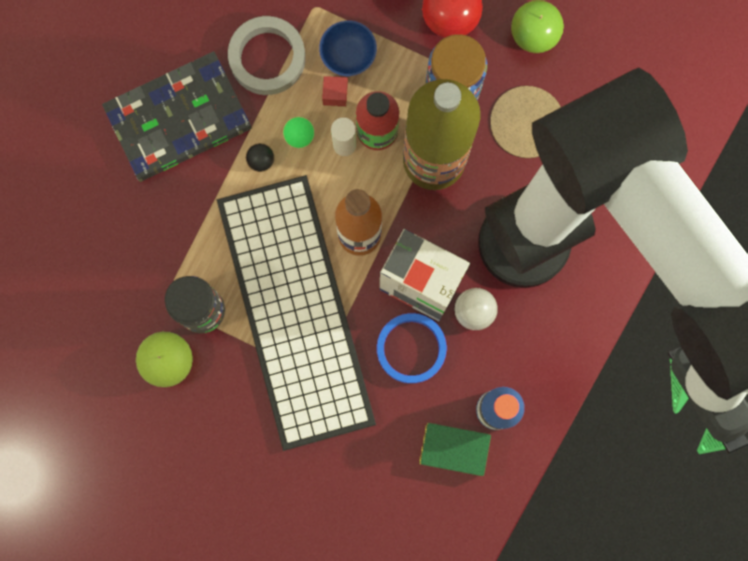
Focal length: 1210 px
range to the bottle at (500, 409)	1.51 m
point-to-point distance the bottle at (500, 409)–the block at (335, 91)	0.50 m
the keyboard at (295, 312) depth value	1.65 m
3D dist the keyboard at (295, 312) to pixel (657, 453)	1.12 m
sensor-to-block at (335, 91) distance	1.67 m
